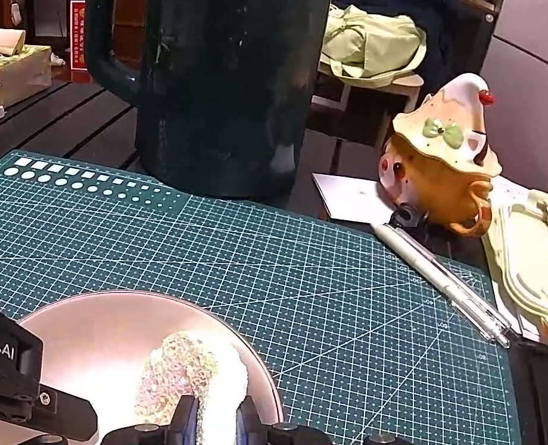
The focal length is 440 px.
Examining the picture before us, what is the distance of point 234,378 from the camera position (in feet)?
0.41

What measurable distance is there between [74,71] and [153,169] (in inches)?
70.29

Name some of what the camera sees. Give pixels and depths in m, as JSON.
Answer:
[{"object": "tall dark green kettle", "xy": [231, 57], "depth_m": 0.307}, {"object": "white speckled sponge", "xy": [213, 384], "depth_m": 0.124}, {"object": "orange ceramic figurine", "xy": [445, 152], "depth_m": 0.346}, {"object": "pale bowl", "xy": [100, 331], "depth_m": 0.169}, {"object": "green cutting mat", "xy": [308, 271], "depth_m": 0.304}, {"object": "pen", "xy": [439, 277], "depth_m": 0.314}]

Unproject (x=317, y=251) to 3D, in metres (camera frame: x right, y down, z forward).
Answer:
(0.032, 0.021, 0.324)

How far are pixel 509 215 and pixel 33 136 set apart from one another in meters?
0.48

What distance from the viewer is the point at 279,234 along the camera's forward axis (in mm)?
332

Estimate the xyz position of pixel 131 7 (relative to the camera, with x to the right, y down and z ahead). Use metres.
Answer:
(-0.593, -0.997, 1.761)

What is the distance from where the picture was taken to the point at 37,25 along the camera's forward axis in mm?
2002

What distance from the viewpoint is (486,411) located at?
0.23 metres

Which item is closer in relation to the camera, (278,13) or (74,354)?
(74,354)

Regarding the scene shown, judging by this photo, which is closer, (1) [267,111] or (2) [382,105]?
(1) [267,111]

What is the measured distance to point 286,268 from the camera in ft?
0.99

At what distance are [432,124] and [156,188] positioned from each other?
236mm

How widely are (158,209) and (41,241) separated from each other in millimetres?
92

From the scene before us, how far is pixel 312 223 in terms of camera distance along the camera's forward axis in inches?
13.85

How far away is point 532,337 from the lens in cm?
29.3

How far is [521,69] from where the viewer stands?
1384 millimetres

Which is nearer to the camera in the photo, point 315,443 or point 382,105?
point 315,443
